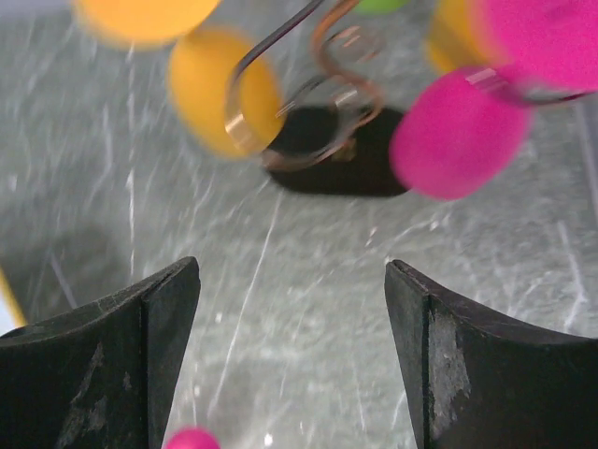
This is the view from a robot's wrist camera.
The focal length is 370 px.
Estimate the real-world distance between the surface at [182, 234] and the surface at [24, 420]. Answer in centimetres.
44.8 centimetres
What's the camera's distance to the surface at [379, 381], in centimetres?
44.6 centimetres
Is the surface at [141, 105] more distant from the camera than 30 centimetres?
yes
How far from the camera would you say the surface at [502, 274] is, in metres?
0.453 metres
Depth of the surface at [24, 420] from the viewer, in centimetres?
6.1 centimetres
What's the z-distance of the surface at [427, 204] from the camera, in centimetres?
47.3 centimetres
